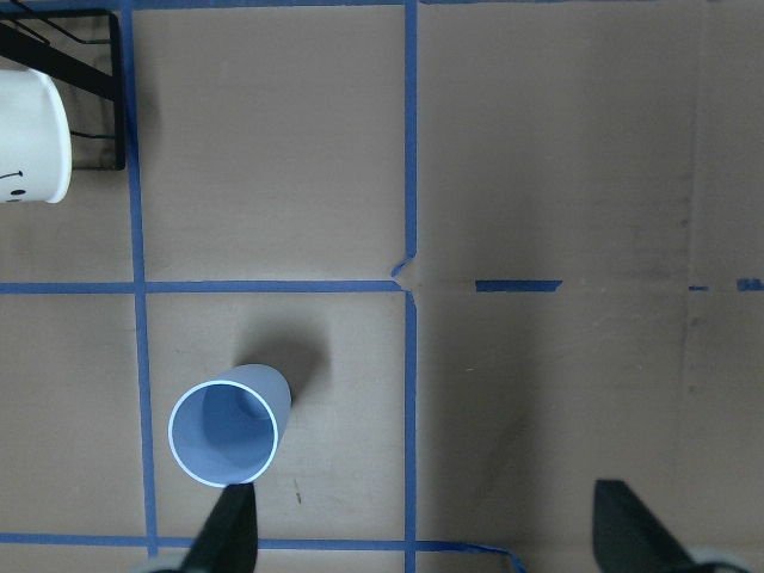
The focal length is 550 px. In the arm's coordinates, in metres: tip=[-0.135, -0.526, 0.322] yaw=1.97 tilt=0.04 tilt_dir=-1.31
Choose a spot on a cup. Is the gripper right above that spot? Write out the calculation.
Cup: pixel (227, 426)
Going straight down, the gripper lands at: (413, 317)
Error right in the picture ~ -0.158 m
Error up in the picture ~ -0.090 m
Picture right, in the arm's axes = (cos(yaw), sin(yaw)) = (cos(1.97), sin(1.97)) = (-0.389, 0.921)
Picture up, in the arm's axes = (-sin(yaw), cos(yaw)) = (-0.921, -0.389)
Move = error right * picture right + error up * picture up = -0.158 * (-0.389, 0.921) + (-0.090) * (-0.921, -0.389) = (0.144, -0.111) m
Target = tip + move = (-0.135, -0.526) + (0.144, -0.111) = (0.009, -0.637) m
Distance to move = sqrt(0.144**2 + (-0.111)**2) = 0.182 m
Lined up (within 0.02 m)? 0.182 >= 0.02, so no
